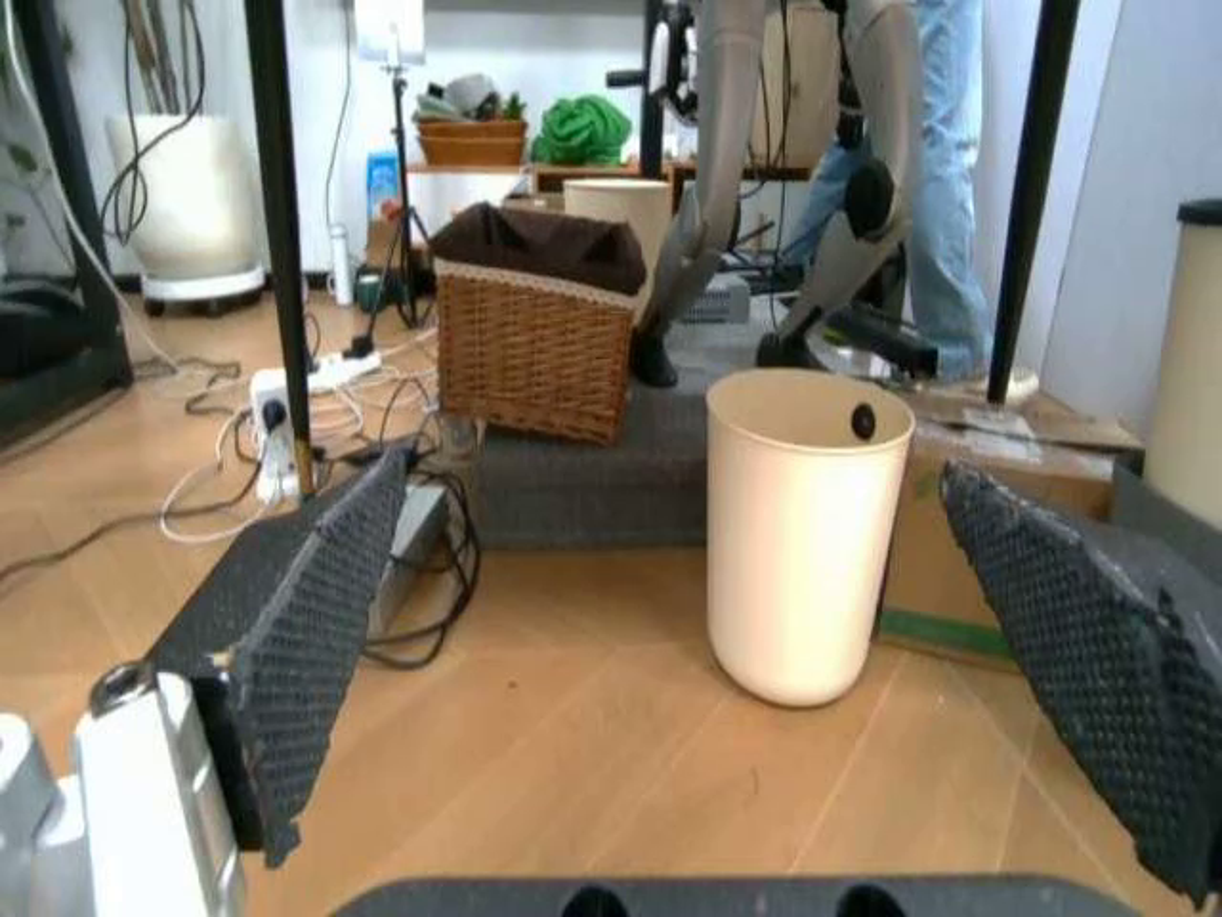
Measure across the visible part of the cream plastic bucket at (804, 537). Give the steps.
Actual size ≈ 19.4 cm
Edges: (709, 537), (890, 537)
Size in pixels = 890 − 709 = 181 px
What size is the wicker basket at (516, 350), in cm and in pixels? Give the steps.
Actual size ≈ 29.6 cm
Edges: (439, 338), (627, 369)
Size in pixels = √((627 − 439)² + (369 − 338)²) = 191 px
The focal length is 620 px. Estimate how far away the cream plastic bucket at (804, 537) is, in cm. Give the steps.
Distance from the camera = focal length × actual size / size in pixels = 620 × 19.4 / 181 = 66.5 cm
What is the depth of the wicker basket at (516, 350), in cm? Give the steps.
Distance from the camera = focal length × actual size / size in pixels = 620 × 29.6 / 191 = 96.1 cm
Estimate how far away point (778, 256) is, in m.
2.059
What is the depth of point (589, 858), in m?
0.573
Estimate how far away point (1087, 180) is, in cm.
143.7
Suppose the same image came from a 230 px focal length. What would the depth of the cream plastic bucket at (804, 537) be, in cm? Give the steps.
Distance from the camera = focal length × actual size / size in pixels = 230 × 19.4 / 181 = 24.7 cm
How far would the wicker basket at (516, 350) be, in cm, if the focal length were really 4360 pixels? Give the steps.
Distance from the camera = focal length × actual size / size in pixels = 4360 × 29.6 / 191 = 675.7 cm
